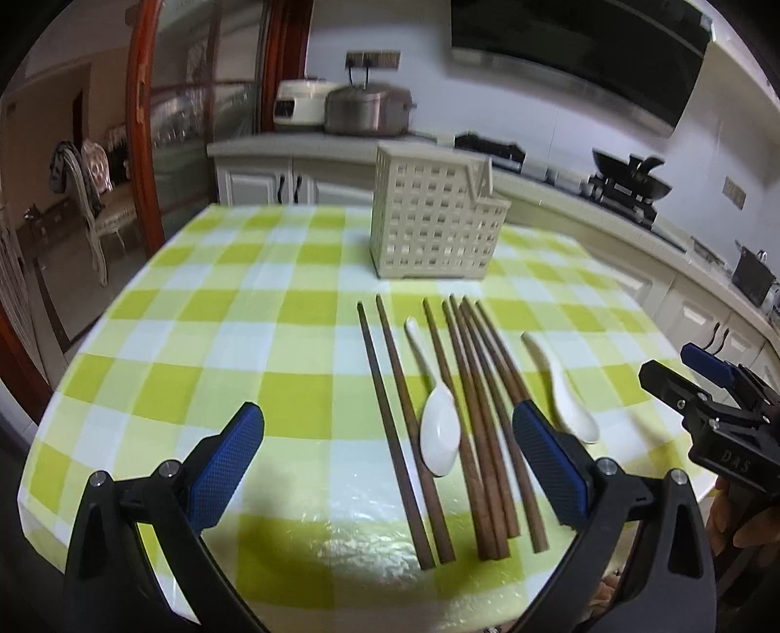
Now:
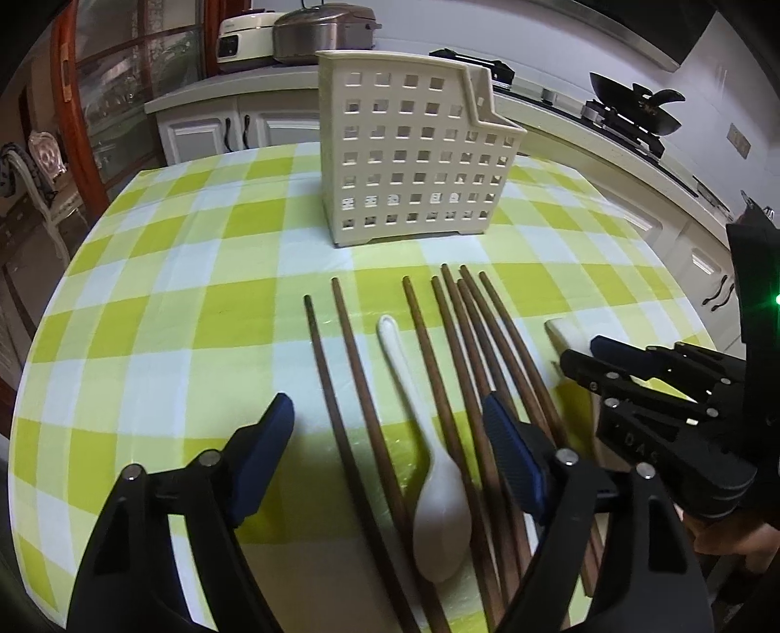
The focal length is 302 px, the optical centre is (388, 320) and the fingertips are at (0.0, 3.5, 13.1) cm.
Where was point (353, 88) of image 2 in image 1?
[401, 173]
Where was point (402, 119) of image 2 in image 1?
[429, 194]
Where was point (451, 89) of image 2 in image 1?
[460, 176]
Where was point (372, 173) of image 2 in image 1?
[408, 230]
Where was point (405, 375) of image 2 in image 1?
[421, 349]
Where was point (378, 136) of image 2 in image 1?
[413, 204]
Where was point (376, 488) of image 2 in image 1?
[398, 410]
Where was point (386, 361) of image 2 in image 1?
[410, 342]
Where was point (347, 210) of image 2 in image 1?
[390, 253]
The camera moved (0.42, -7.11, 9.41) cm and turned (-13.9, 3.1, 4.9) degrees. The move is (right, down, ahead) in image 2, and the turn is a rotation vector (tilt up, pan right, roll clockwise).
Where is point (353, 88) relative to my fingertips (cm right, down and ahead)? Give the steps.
In image 1: (401, 173)
Lens distortion: too large to triangulate
Estimated depth ≈ 13.3 cm
Right of the camera ≈ -2.0 cm
Down from the camera ≈ -13.2 cm
From the fingertips = (right, down, depth) - fingertips = (-2.0, -13.2, 13.3) - (0.0, 3.5, 13.1) = (-2.0, -16.7, 0.2) cm
Is that point where the fingertips would close? no
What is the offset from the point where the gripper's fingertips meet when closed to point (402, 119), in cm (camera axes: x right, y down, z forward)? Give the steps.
In image 1: (429, 194)
Lens distortion: too large to triangulate
Estimated depth ≈ 15.8 cm
Right of the camera ≈ 0.9 cm
Down from the camera ≈ -12.6 cm
From the fingertips = (right, down, depth) - fingertips = (0.9, -12.6, 15.8) - (0.0, 3.5, 13.1) = (0.9, -16.1, 2.7) cm
Is that point where the fingertips would close? no
